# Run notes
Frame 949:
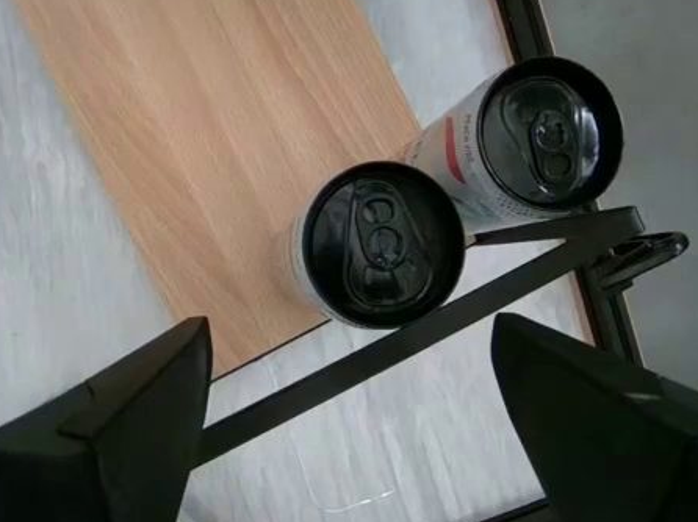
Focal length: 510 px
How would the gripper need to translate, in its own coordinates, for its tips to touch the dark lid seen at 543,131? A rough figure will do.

3 inches right; 1 inch up; 3 inches forward

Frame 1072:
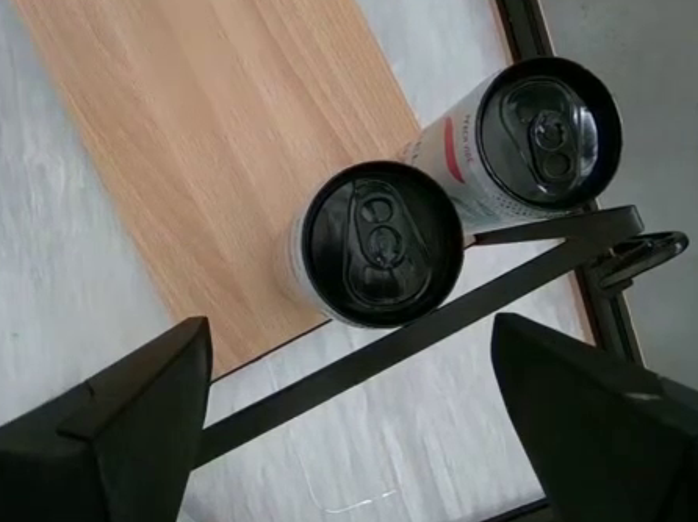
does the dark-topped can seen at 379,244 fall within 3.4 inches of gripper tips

Yes

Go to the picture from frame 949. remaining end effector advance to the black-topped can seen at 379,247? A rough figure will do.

Approx. 2 inches

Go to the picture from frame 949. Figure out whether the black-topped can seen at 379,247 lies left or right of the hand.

Right

